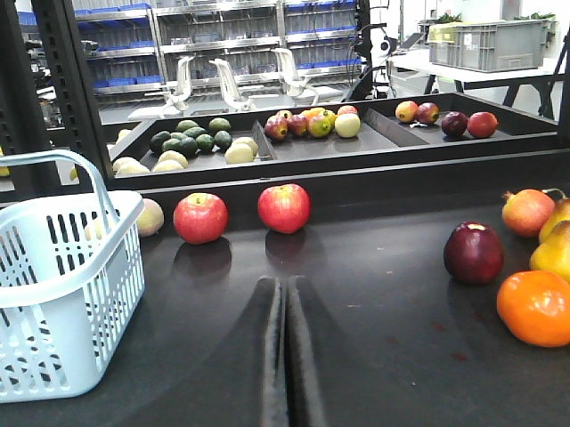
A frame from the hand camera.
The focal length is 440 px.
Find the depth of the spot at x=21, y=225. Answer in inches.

24.9 in from the camera.

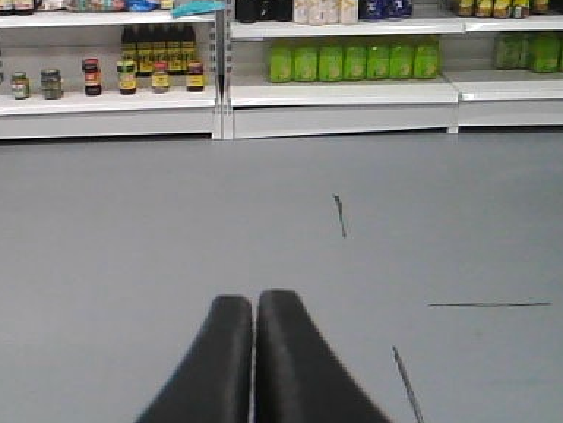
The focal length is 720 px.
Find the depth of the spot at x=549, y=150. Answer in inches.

106.0 in from the camera.

